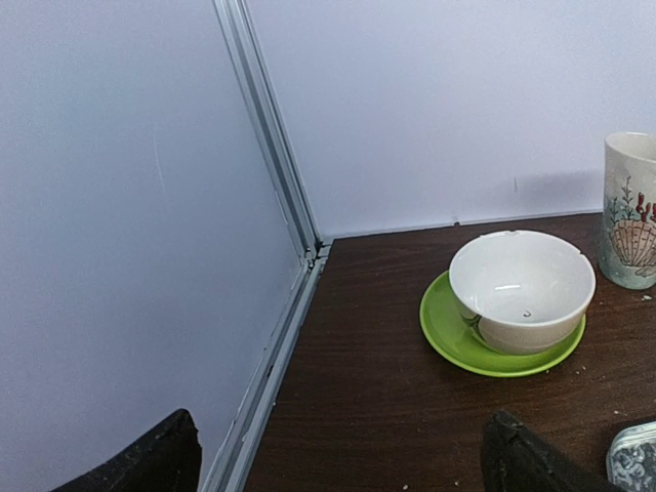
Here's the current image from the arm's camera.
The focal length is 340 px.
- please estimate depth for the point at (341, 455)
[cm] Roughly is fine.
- 22cm
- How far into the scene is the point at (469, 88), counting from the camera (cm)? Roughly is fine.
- 37cm
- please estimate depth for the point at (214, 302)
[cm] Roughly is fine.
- 31cm
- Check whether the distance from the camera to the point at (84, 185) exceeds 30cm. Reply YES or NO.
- NO
